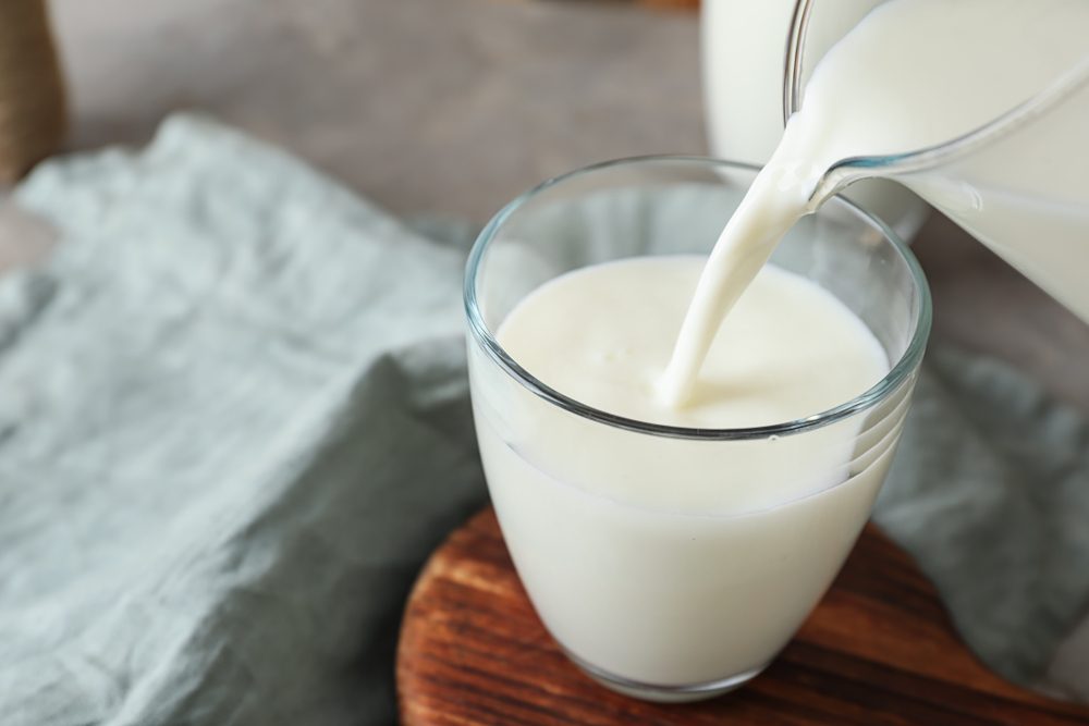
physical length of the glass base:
4cm
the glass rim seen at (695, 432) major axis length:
8cm
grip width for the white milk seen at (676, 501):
8cm
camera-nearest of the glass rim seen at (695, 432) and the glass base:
The glass rim
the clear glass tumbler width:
8cm
